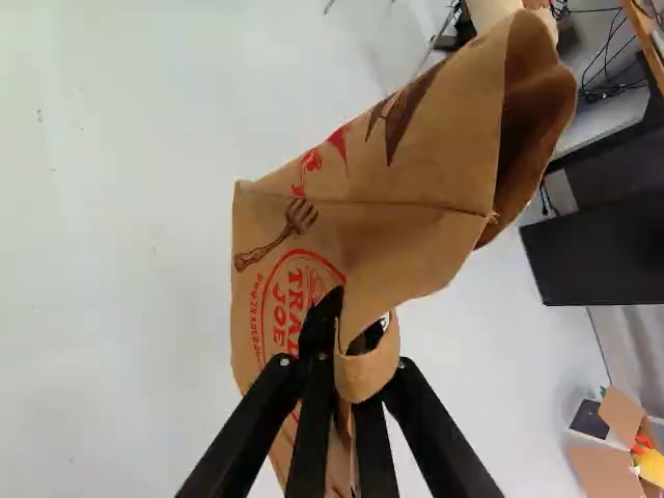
### Now determine: the spot at x=474, y=412 or the spot at x=104, y=186, which is farther from the camera?
the spot at x=474, y=412

### Find the distance between the spot at x=316, y=472 and the camera. Round it.
8 centimetres

### How much extra distance from the camera does the spot at x=589, y=332 have compared with the spot at x=284, y=388? Round it.
142 centimetres

